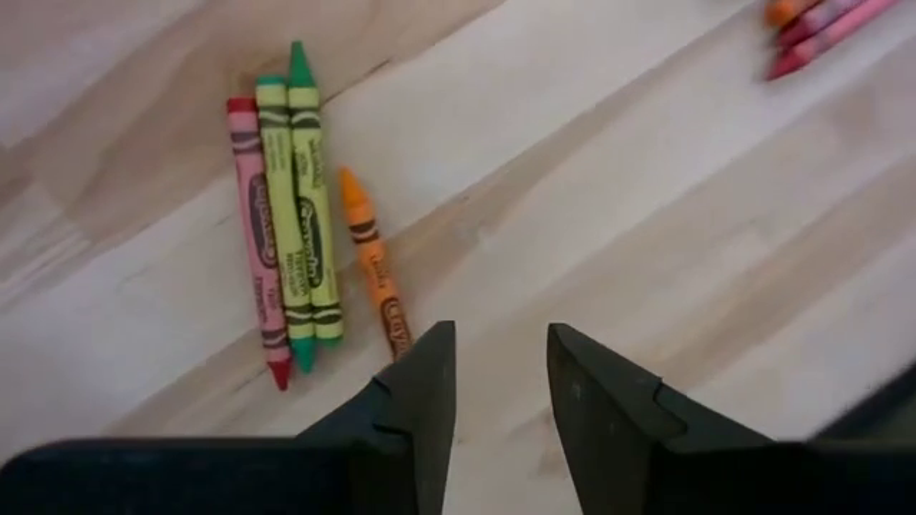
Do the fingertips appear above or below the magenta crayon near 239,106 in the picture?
below
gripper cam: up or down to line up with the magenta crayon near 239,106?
up
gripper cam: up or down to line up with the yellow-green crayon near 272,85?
up
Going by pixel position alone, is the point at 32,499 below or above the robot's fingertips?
below
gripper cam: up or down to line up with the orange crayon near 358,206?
up
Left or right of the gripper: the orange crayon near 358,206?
left
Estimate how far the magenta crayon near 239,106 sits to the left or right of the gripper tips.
left: 73 mm
